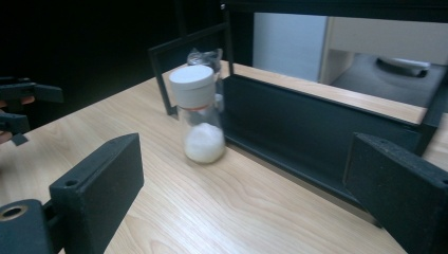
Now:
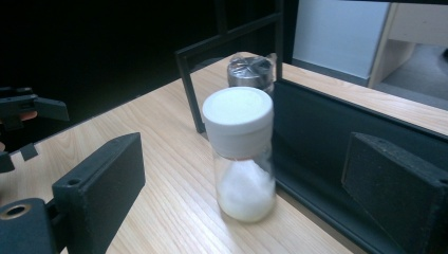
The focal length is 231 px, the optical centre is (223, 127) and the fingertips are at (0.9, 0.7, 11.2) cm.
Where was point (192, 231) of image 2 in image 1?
[166, 173]
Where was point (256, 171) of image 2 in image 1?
[210, 128]
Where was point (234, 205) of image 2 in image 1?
[195, 150]
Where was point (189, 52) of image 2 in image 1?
[159, 49]
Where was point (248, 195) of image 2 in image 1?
[205, 143]
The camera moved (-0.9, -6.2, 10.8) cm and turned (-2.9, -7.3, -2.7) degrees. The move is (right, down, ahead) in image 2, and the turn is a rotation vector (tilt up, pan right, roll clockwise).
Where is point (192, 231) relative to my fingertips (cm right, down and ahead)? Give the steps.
Match in image 1: (166, 173)
Lens distortion: small
With the camera's turn undone = (166, 173) rotated by (2.9, 7.3, 2.7) degrees = (195, 158)
Parallax in y = 158 - 231 = -73 px
Pixels from centre = 158 - 127 = 31 px
Depth = (focal length · move down - pixels from centre · move ahead) / parallax = (231 · (-6.2) - 31 · 10.8) / (-73) = (-1432.2 - 334.8) / (-73) = -1767 / (-73) = 24.2 cm
Right of the camera = (x - centre x) · depth / focal length = (192 - 223) · 24.2 / 231 = -3.2 cm
Down from the camera = (y - centre y) · depth / focal length = (231 - 127) · 24.2 / 231 = 10.9 cm
Offset = (right, down, depth) - fingertips = (-3.2, 10.9, 24.2) - (0.9, 0.7, 11.2) = (-4.1, 10.2, 13.0) cm
Between the fingers? no
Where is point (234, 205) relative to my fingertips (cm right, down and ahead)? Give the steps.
Match in image 1: (195, 150)
Lens distortion: small
With the camera's turn undone = (195, 150) rotated by (2.9, 7.3, 2.7) degrees = (224, 137)
Parallax in y = 137 - 205 = -68 px
Pixels from centre = 137 - 127 = 10 px
Depth = (focal length · move down - pixels from centre · move ahead) / parallax = (231 · (-6.2) - 10 · 10.8) / (-68) = (-1432.2 - 108) / (-68) = -1540.2 / (-68) = 22.7 cm
Right of the camera = (x - centre x) · depth / focal length = (234 - 223) · 22.7 / 231 = 1.1 cm
Down from the camera = (y - centre y) · depth / focal length = (205 - 127) · 22.7 / 231 = 7.7 cm
Offset = (right, down, depth) - fingertips = (1.1, 7.7, 22.7) - (0.9, 0.7, 11.2) = (0.2, 7.0, 11.5) cm
Between the fingers? no
